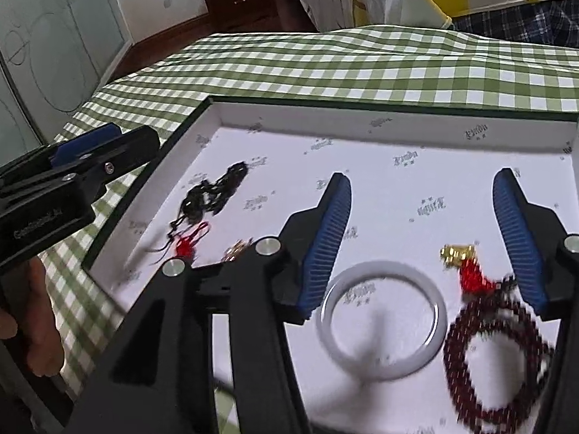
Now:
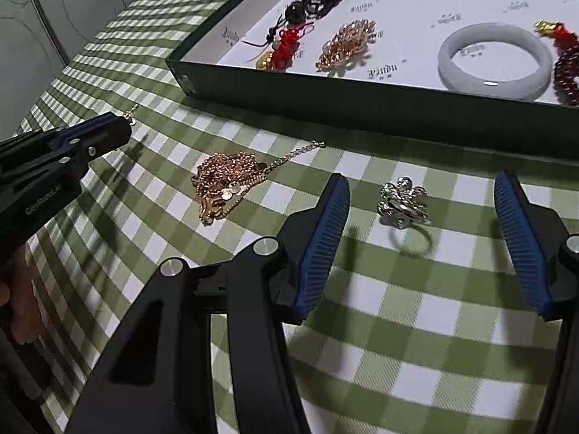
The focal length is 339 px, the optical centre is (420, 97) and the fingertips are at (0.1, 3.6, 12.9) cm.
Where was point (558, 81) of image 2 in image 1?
[447, 357]
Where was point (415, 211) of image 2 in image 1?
out of view
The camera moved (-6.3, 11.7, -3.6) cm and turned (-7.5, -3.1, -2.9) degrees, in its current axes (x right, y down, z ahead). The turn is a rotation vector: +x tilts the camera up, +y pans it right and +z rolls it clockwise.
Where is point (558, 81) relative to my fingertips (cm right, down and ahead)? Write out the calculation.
Match in image 1: (447, 357)
Lens distortion: too large to triangulate
Depth ≈ 17.9 cm
Right of the camera ≈ 7.8 cm
Down from the camera ≈ -0.9 cm
Offset = (right, down, depth) - fingertips = (7.8, -0.9, 17.9) - (0.1, 3.6, 12.9) = (7.7, -4.5, 5.0) cm
Between the fingers? no
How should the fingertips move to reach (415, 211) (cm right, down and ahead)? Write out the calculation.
Match in image 1: out of view, so can't triangulate
Depth ≈ 13.4 cm
Right of the camera ≈ -0.2 cm
Down from the camera ≈ 4.7 cm
Offset = (right, down, depth) - fingertips = (-0.2, 4.7, 13.4) - (0.1, 3.6, 12.9) = (-0.3, 1.1, 0.5) cm
Between the fingers? maybe
